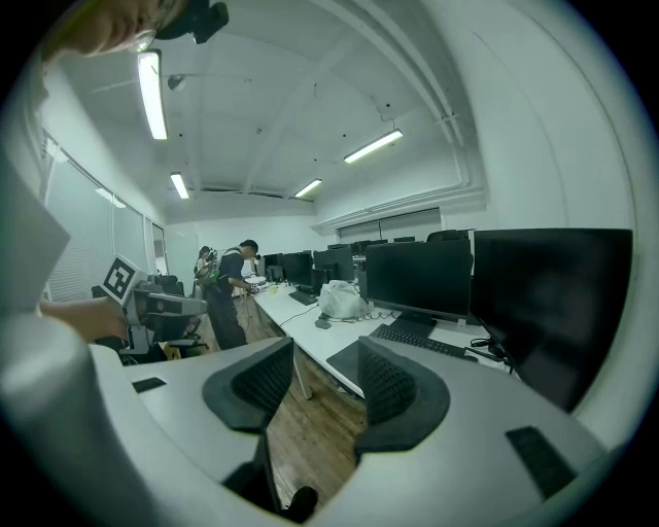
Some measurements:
- Estimate the camera's range to point (343, 243). (in meters)
= 5.62
- Estimate, in the real 3D scene, the distance from point (343, 243) to point (372, 161). (in meters)
= 2.93
- At what distance from the camera does point (372, 161) appear (meters)?
= 3.39
- What's the range from the camera to point (198, 196) (meters)?
= 3.55
- Please determine how far apart point (288, 159) and point (447, 142) are. (in meters)
= 3.42
